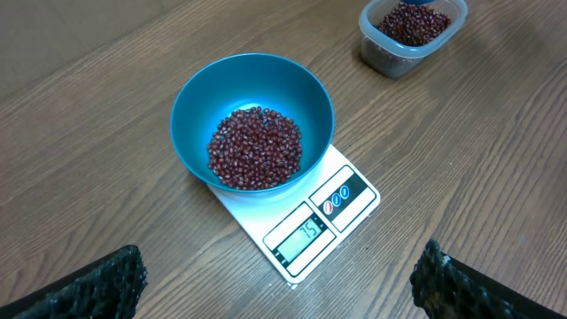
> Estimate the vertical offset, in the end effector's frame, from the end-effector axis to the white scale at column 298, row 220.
13.6 cm down
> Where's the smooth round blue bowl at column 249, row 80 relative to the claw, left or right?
Left
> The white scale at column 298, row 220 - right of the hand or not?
Yep
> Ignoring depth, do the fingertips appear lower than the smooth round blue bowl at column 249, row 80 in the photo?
Yep
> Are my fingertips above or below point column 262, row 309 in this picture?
Above
